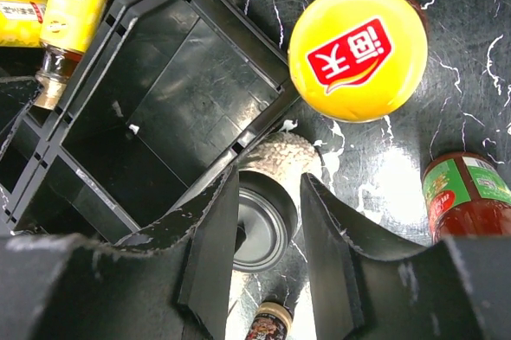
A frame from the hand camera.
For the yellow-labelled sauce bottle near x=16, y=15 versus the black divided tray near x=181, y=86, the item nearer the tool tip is the black divided tray.
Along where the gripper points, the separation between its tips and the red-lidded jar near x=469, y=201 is 1.1 centimeters.
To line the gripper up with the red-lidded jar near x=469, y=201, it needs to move 11.2 centimeters right.
